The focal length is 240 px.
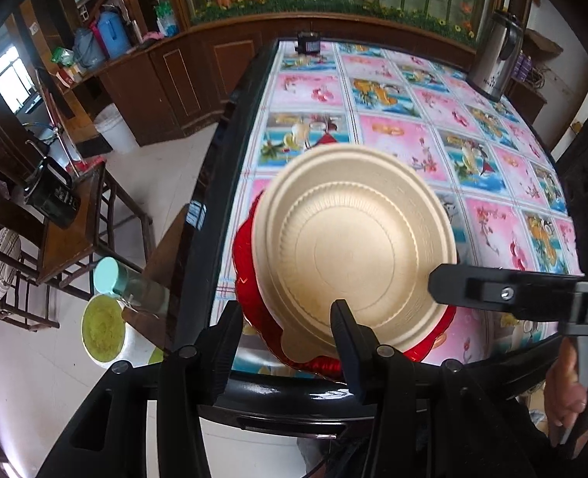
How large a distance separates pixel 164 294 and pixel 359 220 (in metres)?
0.43

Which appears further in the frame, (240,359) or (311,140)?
(311,140)

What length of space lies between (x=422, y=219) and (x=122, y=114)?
71.74 inches

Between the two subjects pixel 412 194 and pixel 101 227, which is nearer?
pixel 412 194

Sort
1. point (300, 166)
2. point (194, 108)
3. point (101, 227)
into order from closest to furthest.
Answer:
point (300, 166)
point (101, 227)
point (194, 108)

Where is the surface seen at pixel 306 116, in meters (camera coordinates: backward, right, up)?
(-0.343, 0.020, 0.193)

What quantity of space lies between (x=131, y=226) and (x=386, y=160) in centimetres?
133.5

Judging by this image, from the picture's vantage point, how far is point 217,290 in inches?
8.89

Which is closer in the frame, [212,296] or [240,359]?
[240,359]

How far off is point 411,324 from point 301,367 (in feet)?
0.27

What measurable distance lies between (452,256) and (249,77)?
494 millimetres

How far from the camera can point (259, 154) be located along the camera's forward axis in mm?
308

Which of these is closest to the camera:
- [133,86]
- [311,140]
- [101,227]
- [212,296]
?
[212,296]

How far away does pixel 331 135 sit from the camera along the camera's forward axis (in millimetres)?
322

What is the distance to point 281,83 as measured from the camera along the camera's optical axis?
39.8 centimetres

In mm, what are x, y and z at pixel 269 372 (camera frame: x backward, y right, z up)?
(-192, -21, -120)

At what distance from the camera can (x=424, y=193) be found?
0.16 m

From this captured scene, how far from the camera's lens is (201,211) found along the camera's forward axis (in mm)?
271

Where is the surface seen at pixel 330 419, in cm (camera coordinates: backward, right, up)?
(-17.2, 3.6, -16.5)

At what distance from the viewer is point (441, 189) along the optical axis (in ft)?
0.91

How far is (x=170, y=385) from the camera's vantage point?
0.06m

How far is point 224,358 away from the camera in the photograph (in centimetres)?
8.0

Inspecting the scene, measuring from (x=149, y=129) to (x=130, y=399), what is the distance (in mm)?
1783
